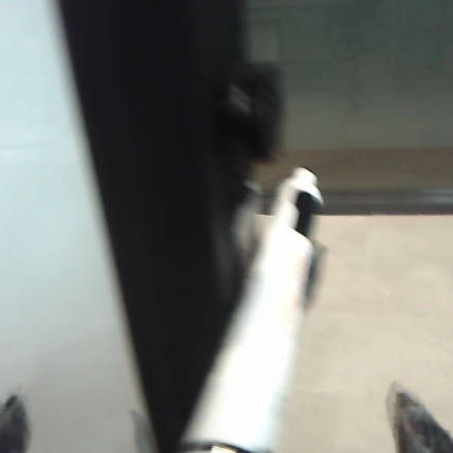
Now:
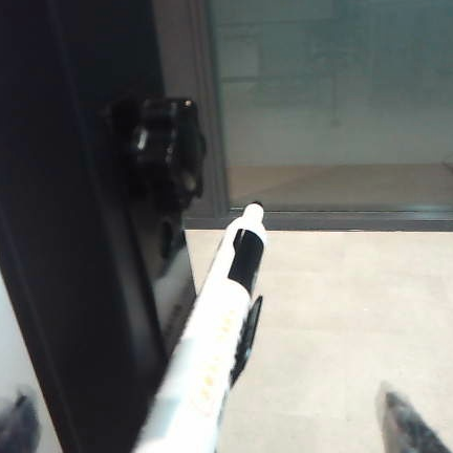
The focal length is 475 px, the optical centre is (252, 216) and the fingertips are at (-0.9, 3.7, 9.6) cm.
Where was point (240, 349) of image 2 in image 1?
[307, 287]
